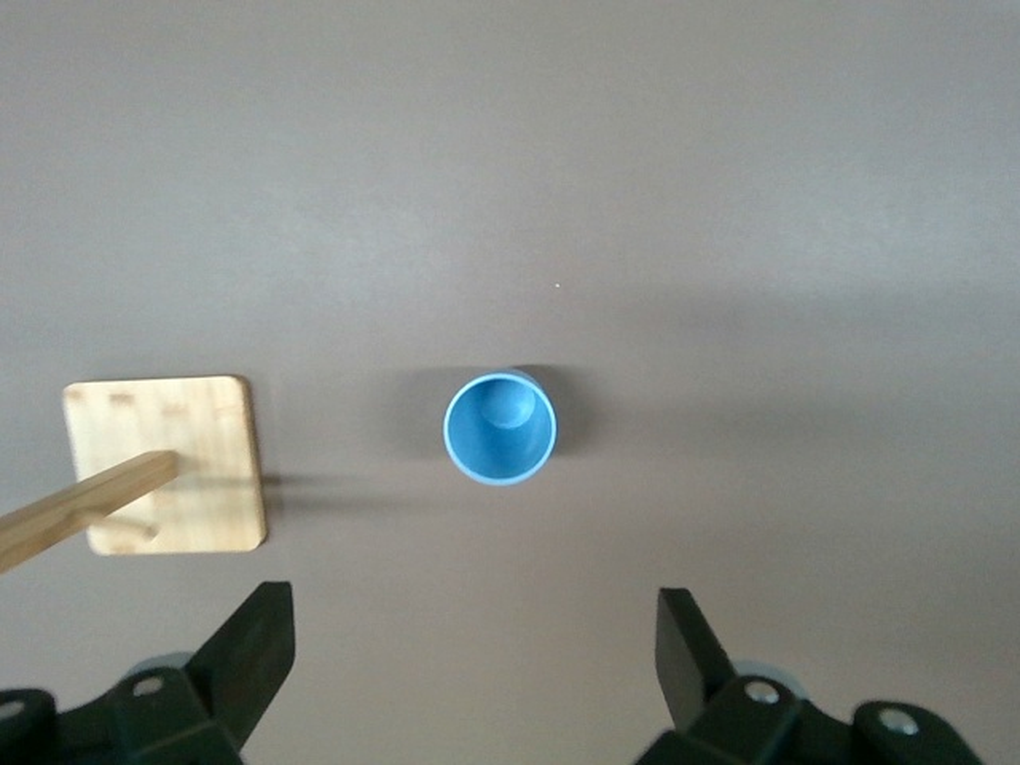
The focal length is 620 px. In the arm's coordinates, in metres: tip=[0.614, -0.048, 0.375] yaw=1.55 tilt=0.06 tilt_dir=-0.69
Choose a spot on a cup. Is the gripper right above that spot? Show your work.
Cup: pixel (501, 418)
Spot straight below the gripper: (518, 405)
Offset right in the image ~ -0.015 m
Offset up in the image ~ -0.012 m
Image right, in the arm's axes = (cos(yaw), sin(yaw)) = (cos(1.55), sin(1.55)) = (0.021, 1.000)
Image up, in the arm's axes = (-sin(yaw), cos(yaw)) = (-1.000, 0.021)
Move = offset right * image right + offset up * image up = -0.015 * (0.021, 1.000) + (-0.012) * (-1.000, 0.021) = (0.012, -0.015) m
Goal = tip + move = (0.614, -0.048) + (0.012, -0.015) = (0.626, -0.063) m
Distance to move = sqrt(0.012**2 + (-0.015)**2) = 0.019 m
Lined up (within 0.02 m)? 0.019 < 0.02, so yes
